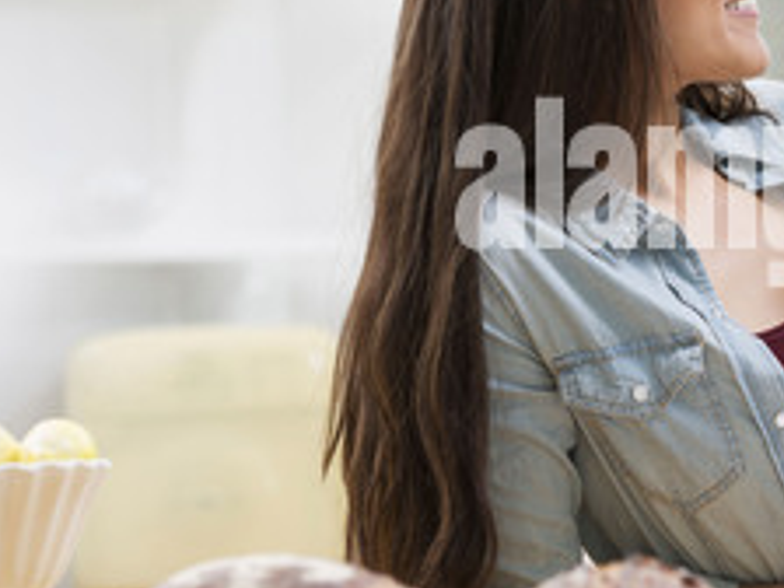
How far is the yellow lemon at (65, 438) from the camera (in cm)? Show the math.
Edge pixels: (20, 443), (97, 444)
Actual span ≈ 7.3 cm
Apparent span = √((97 − 20)² + (444 − 443)²) = 77 px
Focal length ≈ 3410 px
Distance = focal length × actual span / apparent span = 3410 × 7.3 / 77 = 323.3 cm
